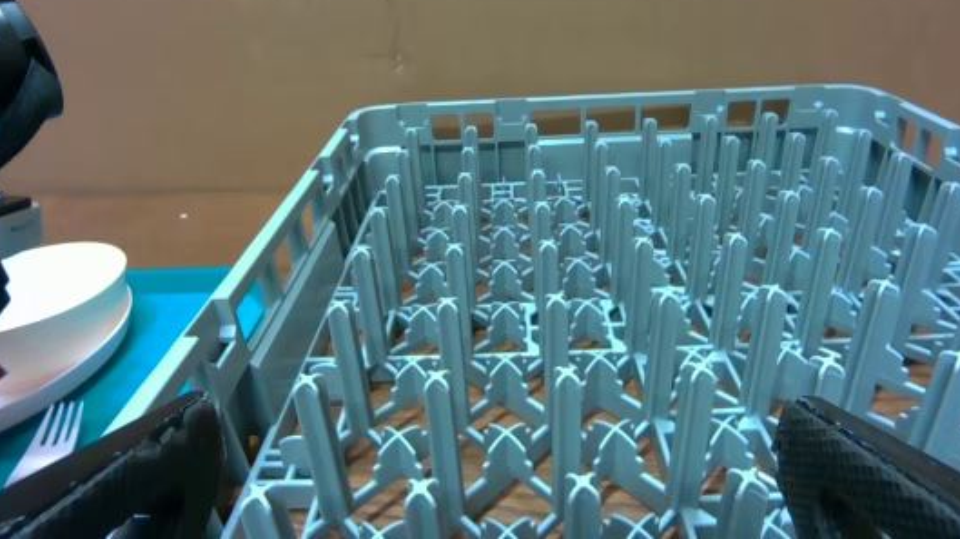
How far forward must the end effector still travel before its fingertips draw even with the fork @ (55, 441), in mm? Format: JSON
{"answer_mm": 167}

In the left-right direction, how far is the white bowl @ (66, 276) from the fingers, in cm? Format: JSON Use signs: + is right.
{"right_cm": -30.8}

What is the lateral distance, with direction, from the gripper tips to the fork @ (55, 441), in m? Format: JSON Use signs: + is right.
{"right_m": -0.248}

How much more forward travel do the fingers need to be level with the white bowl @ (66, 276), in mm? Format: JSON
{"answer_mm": 281}

